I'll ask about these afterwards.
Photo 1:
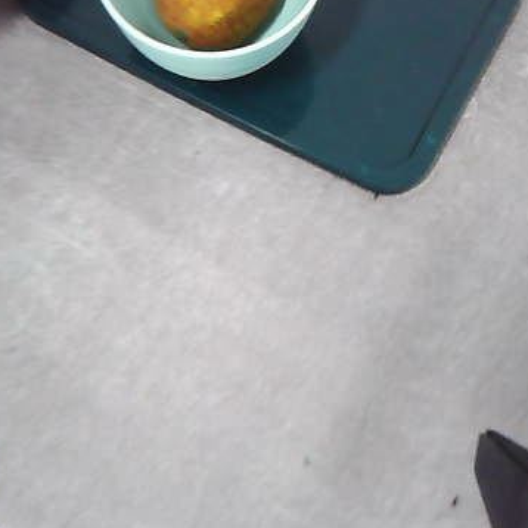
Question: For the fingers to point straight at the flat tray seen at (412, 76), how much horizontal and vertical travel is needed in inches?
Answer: Shift 4.1 in right and 2.0 in up.

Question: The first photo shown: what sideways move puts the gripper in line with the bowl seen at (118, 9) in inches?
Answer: Approximately 2.3 in left.

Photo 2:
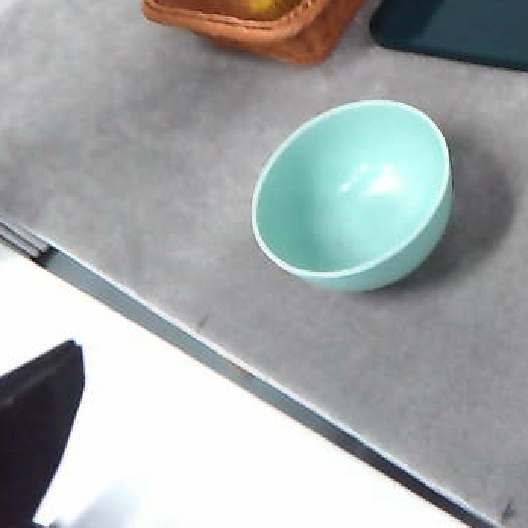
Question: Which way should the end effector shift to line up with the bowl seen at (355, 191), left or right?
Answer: I'd say right.

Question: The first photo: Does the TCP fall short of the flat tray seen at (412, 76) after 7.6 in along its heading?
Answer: Yep.

